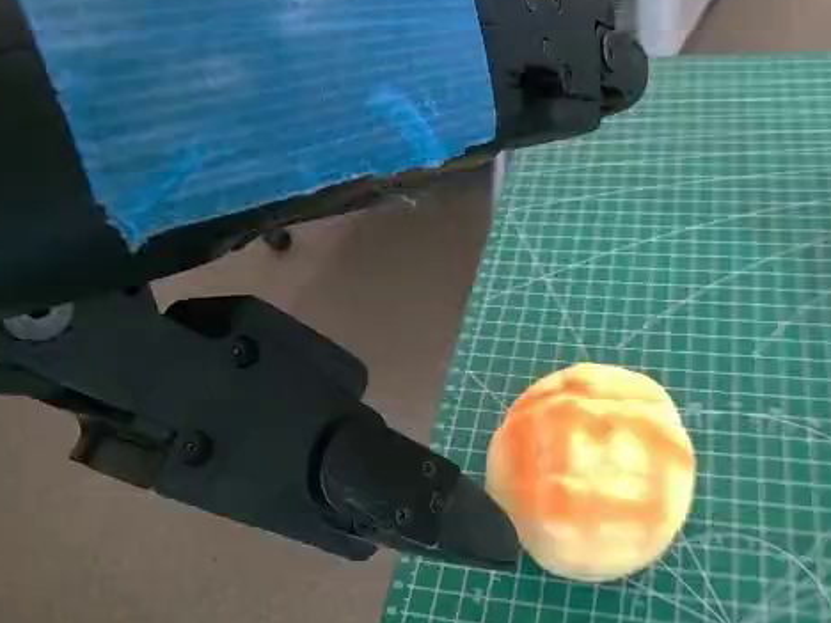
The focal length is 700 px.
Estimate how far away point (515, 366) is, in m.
0.303
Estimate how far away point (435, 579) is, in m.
0.251
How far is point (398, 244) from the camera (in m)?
1.510
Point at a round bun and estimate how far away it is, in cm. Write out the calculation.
Pixel: (592, 469)
Edges: (537, 379), (654, 561)
Apparent span = √((654 − 537)² + (561 − 379)²) = 216 px
Physical span ≈ 7.2 cm
Depth = focal length × physical span ÷ apparent span = 700 × 7.2 ÷ 216 = 23.3 cm
